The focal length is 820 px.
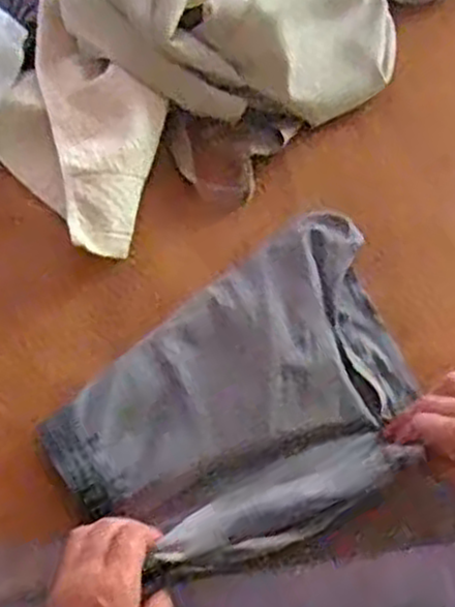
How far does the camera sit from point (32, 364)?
2.161 ft

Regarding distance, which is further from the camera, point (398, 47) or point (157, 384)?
point (398, 47)

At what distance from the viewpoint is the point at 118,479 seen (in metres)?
0.599

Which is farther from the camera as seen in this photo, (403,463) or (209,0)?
(209,0)

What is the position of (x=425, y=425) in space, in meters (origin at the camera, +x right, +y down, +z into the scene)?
(0.137, 0.084, 0.566)

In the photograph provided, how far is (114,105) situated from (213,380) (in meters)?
0.263

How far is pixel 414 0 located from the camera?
82.2cm

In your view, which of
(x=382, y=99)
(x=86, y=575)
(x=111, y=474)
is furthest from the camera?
(x=382, y=99)

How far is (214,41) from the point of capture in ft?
2.323

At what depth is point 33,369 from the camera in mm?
656

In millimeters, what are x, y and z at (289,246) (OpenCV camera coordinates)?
(49, -46, 657)

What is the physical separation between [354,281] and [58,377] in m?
0.254

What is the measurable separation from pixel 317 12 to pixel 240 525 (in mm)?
446

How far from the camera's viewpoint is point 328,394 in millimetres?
608

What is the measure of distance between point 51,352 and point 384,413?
26.9cm

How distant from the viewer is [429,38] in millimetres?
802

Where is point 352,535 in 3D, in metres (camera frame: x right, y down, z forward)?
(0.089, 0.165, 0.582)

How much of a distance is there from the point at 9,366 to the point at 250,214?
0.810ft

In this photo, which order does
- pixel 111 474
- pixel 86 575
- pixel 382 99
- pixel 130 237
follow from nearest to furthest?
pixel 86 575
pixel 111 474
pixel 130 237
pixel 382 99

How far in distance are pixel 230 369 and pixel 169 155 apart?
0.228 metres

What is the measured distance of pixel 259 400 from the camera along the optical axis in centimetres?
60.6

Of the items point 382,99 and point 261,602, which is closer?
point 261,602

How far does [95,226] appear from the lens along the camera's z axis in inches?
26.09
